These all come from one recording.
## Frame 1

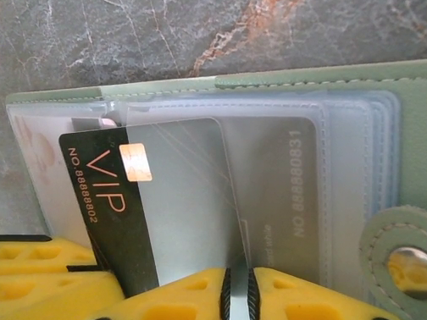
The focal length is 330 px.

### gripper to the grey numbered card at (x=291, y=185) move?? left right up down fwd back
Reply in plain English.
Move 1.2 centimetres to the right, 3.2 centimetres up and 0.0 centimetres back.

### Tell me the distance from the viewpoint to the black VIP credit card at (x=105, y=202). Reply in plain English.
10.1 centimetres.

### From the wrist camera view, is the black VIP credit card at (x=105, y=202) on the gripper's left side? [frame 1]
Yes.

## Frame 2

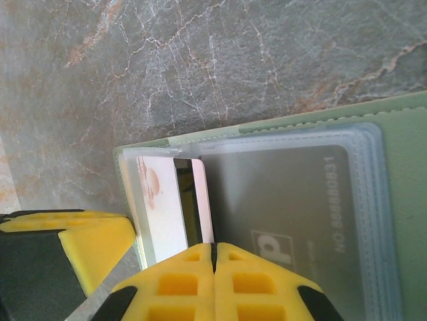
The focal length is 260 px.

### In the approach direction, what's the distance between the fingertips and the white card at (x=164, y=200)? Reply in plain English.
Close to 2.9 centimetres.

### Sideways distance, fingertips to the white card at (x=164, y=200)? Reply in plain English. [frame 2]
Maybe 2.4 centimetres to the left.

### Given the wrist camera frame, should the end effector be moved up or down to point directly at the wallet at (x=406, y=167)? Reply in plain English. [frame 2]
Head up to aim at the wallet at (x=406, y=167).

